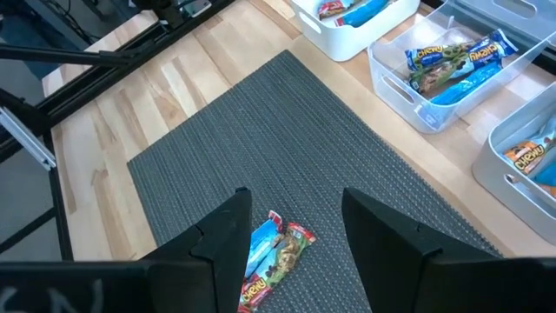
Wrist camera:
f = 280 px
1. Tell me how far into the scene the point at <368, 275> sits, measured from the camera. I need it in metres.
0.085 m
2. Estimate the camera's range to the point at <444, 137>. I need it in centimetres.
37.4 cm
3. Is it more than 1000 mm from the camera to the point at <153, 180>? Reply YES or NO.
NO
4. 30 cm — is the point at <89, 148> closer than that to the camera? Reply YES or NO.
NO
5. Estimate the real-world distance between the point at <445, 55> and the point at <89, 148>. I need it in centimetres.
63.6 cm
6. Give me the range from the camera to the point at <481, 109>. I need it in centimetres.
37.6 cm
